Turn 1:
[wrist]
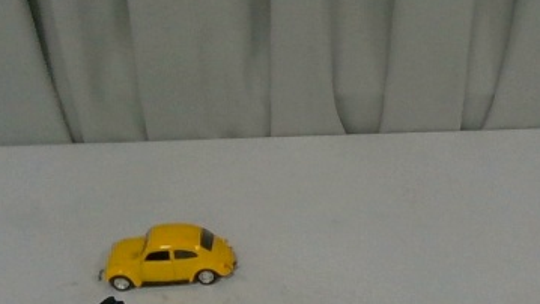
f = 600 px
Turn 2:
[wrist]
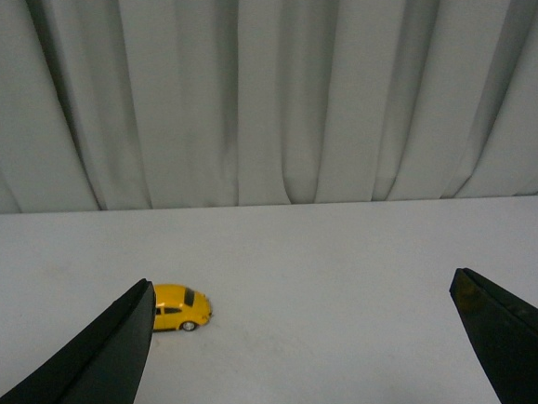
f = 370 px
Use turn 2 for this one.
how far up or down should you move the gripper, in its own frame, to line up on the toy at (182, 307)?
You need 8.4 inches down.

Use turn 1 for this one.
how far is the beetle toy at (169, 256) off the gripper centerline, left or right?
4.2 inches left or so.

